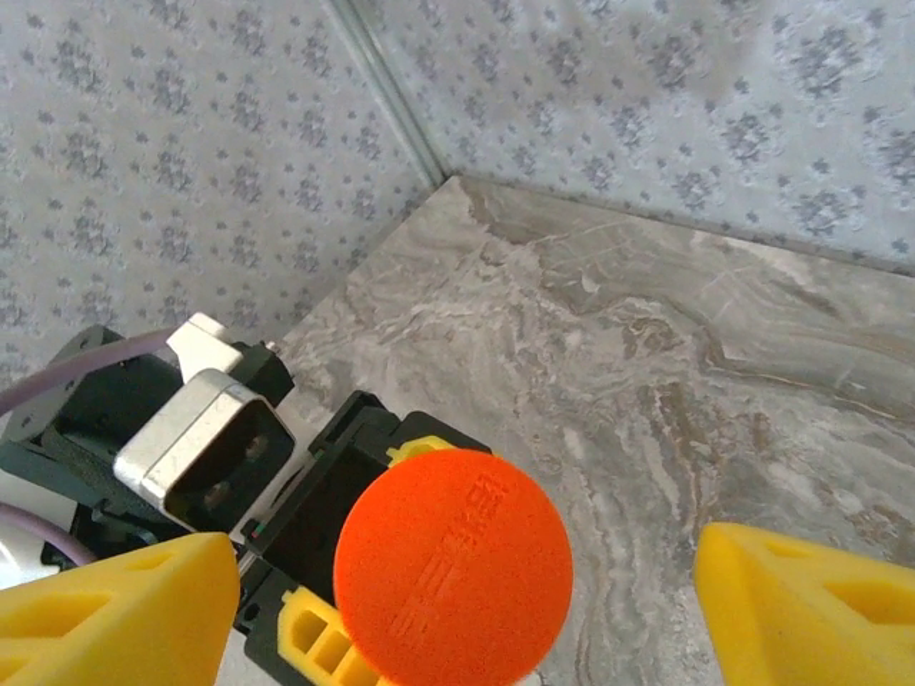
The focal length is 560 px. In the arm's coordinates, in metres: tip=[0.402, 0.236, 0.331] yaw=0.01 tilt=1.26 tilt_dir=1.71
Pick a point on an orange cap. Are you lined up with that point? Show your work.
Orange cap: pixel (452, 565)
Going straight down, the gripper lands at: (515, 606)
Offset right in the picture ~ -0.010 m
Offset up in the picture ~ 0.008 m
Picture right, in the arm's axes = (cos(yaw), sin(yaw)) = (cos(0.01), sin(0.01)) = (1.000, 0.010)
Picture up, in the arm's axes = (-sin(yaw), cos(yaw)) = (-0.010, 1.000)
Move = offset right * picture right + offset up * picture up = -0.010 * (1.000, 0.010) + 0.008 * (-0.010, 1.000) = (-0.010, 0.008) m
New position = tip + move = (0.402, 0.236) + (-0.010, 0.008) = (0.392, 0.244) m
Length of the move = sqrt((-0.010)**2 + 0.008**2) = 0.013 m
Lined up (within 0.02 m)? 0.013 < 0.02, so yes
